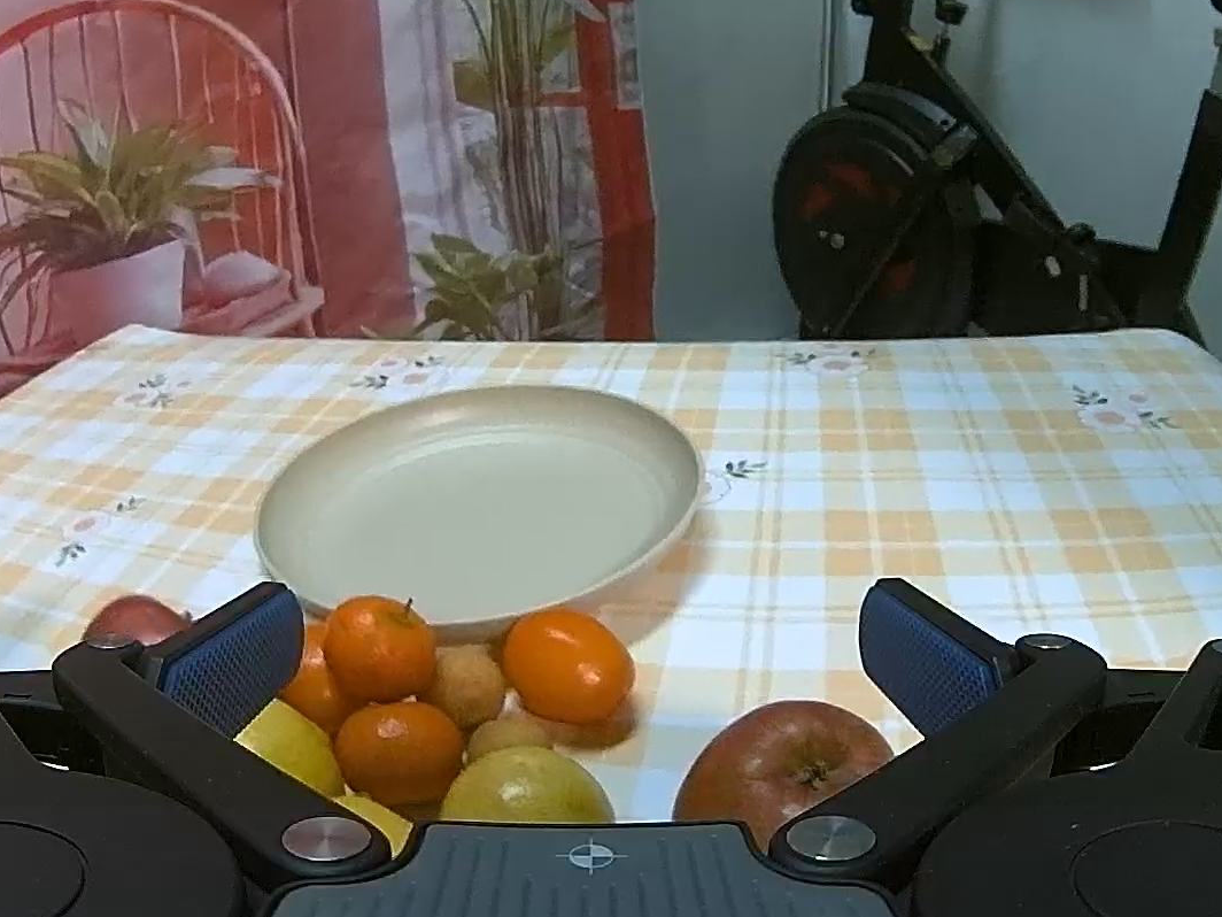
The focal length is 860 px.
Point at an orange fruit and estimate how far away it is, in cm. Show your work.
Position in the image: (565, 664)
Edges: (518, 693), (617, 638)
Apparent span = √((617 − 518)² + (693 − 638)²) = 113 px
Actual span ≈ 3.7 cm
Depth = focal length × actual span / apparent span = 860 × 3.7 / 113 = 28.2 cm
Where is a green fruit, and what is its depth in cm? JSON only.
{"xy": [527, 783], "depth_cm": 19.5}
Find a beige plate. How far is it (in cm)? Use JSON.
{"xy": [489, 503], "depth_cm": 39.2}
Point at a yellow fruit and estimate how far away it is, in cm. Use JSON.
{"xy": [291, 741], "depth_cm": 20.6}
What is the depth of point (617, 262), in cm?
116.4
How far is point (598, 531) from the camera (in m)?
0.364
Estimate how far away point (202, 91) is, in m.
0.743
